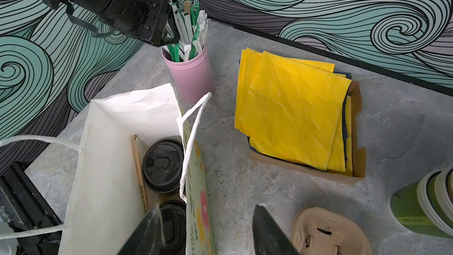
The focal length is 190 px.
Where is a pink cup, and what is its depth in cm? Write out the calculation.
Position in the image: (190, 73)
Opposite edges: (172, 77), (210, 69)
Apparent size = sqrt((210 - 172)^2 + (77 - 69)^2) = 39 px
Real size: about 9.5 cm
Distance from the camera = focal length * real size / apparent size = 190 * 9.5 / 39 = 46.3 cm
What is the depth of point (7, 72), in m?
0.48
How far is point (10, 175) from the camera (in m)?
0.54
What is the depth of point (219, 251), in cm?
37.6
